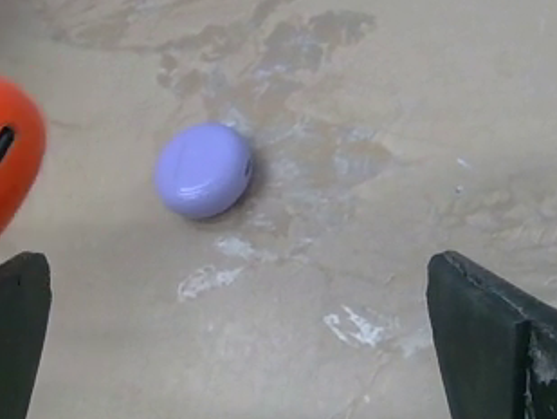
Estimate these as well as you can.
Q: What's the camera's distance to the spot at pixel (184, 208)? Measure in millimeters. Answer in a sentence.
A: The camera is separated from the spot at pixel (184, 208) by 331 mm.
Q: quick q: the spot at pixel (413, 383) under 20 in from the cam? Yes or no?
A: Yes
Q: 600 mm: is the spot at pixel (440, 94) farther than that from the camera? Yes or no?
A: No
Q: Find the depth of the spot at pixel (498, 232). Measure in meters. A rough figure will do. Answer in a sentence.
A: The estimated depth of the spot at pixel (498, 232) from the camera is 0.28 m.
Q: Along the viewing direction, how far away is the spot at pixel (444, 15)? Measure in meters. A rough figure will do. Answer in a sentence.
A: The spot at pixel (444, 15) is at a depth of 0.35 m.
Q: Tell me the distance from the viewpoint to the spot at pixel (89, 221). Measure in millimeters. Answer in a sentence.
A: From the viewpoint of this photo, the spot at pixel (89, 221) is 370 mm away.
